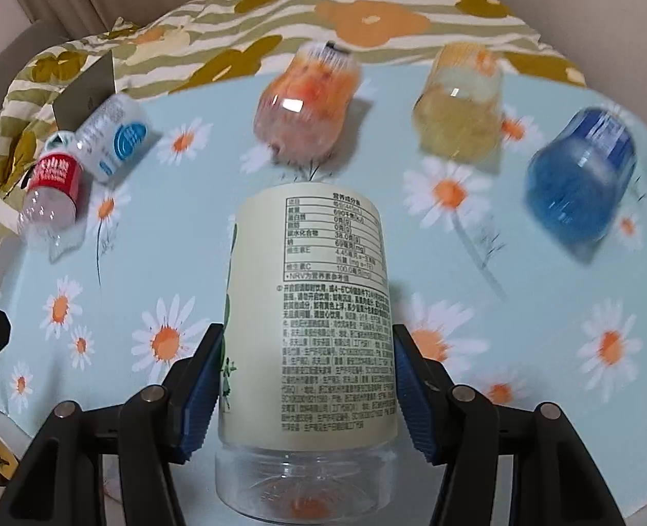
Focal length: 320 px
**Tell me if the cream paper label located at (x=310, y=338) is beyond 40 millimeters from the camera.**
Yes

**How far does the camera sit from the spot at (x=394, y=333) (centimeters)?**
10.7 centimeters

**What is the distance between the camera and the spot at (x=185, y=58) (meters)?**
0.693 meters

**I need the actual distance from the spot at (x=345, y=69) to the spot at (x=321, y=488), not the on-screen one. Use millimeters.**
231 millimeters

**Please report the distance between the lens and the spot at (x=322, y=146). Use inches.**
7.6 inches

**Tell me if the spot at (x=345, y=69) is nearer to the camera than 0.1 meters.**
No

